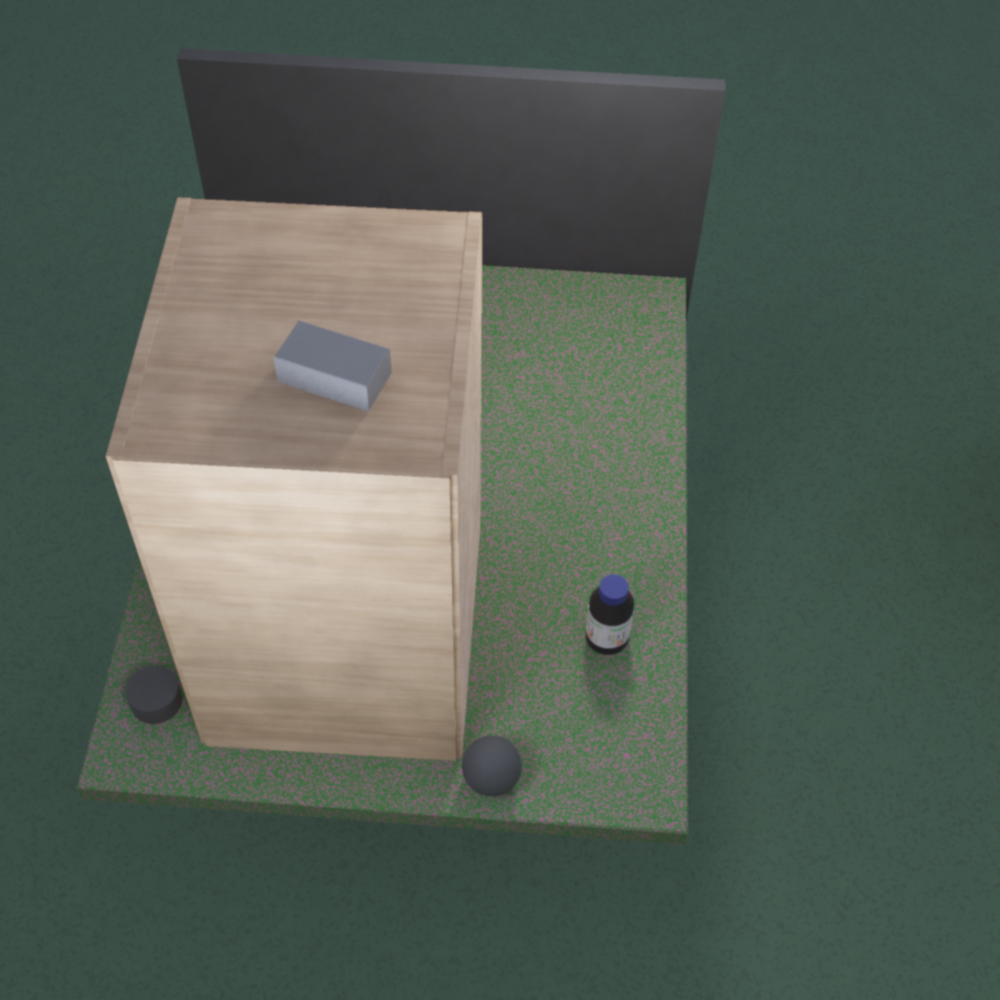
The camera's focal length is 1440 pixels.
Input: By what amount is the point at (103, 660) deeper than the bottle seen at (610, 616)? (in feet) Reply in plain English.
Output: The point at (103, 660) is farther from the camera than the bottle seen at (610, 616) by 3.5 ft.
Input: In this image, which is closer: the cap seen at (154, 694) or the box seen at (333, 365)? Reply in plain English.
Output: Between the cap seen at (154, 694) and the box seen at (333, 365), the one more in the foreground is the box.
Input: How much is the distance from the ball seen at (491, 765) to the box seen at (333, 365)? (in feet) Reply in plain English.
Output: The 3D distance between the ball seen at (491, 765) and the box seen at (333, 365) comes to 1.6 ft.
